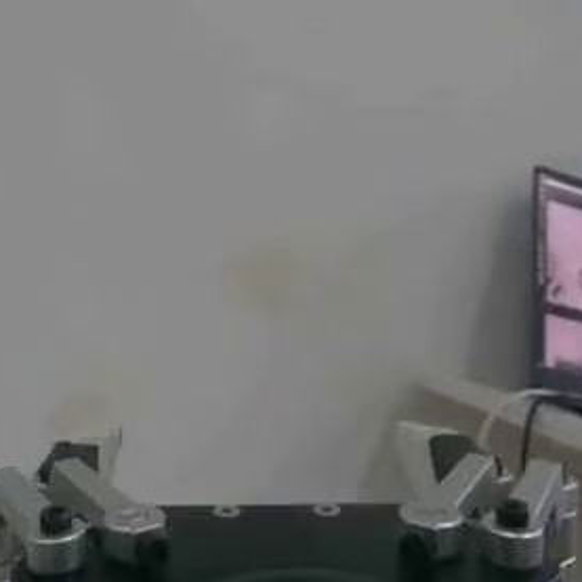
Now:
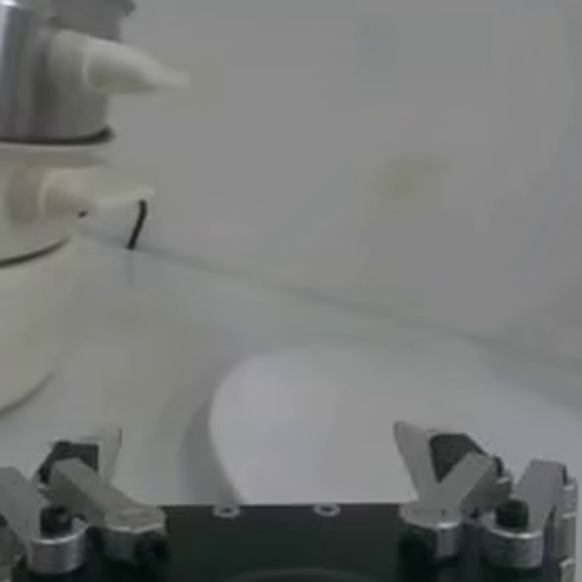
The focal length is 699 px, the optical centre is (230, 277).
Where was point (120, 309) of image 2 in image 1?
out of view
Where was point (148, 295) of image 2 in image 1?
out of view
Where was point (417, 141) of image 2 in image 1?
[82, 377]
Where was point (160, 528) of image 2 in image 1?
on the gripper
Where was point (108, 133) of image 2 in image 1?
out of view
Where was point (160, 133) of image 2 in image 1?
out of view
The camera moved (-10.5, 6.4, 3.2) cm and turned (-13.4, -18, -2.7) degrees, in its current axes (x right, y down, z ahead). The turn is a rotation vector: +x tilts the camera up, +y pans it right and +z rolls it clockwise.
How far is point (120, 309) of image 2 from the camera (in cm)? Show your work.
Match in image 1: out of view, so can't triangulate
Estimated depth ≈ 56.1 cm
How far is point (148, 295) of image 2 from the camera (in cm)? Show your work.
Match in image 1: out of view, so can't triangulate
Estimated depth ≈ 60.8 cm
